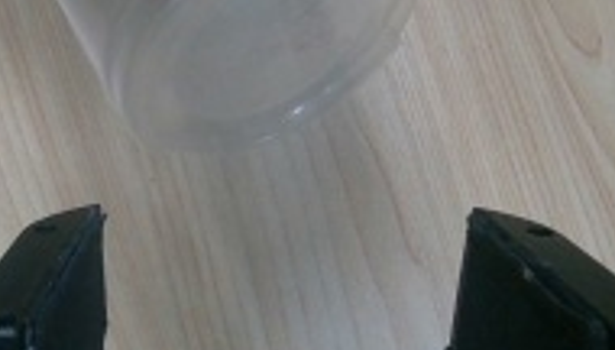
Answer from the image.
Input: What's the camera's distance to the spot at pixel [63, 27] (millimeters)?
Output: Close to 212 millimeters.
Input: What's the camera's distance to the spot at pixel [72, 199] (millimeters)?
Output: Close to 207 millimeters.
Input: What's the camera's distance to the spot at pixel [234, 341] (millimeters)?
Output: Close to 220 millimeters.
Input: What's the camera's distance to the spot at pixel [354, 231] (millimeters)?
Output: Close to 238 millimeters.
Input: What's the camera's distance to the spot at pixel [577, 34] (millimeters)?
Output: Close to 277 millimeters.
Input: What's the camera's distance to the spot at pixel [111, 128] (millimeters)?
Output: Close to 214 millimeters.
